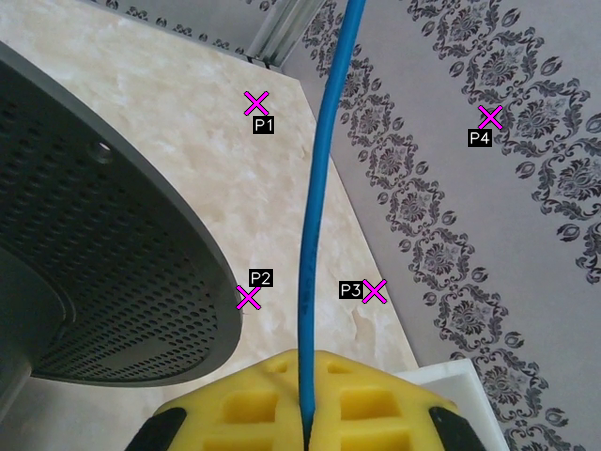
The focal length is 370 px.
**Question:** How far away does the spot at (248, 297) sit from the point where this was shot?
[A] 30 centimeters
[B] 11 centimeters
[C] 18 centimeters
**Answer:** A

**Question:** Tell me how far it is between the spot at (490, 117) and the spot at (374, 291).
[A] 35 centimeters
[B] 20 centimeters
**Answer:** B

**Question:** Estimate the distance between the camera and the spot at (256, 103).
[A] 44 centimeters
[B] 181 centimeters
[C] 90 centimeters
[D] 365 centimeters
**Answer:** A

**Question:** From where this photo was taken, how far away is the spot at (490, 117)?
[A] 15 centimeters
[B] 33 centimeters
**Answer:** B

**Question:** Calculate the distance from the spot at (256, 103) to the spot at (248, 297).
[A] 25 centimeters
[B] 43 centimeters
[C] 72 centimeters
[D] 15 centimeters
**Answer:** A

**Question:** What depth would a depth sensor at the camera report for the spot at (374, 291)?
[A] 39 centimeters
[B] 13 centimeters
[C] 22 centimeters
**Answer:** A

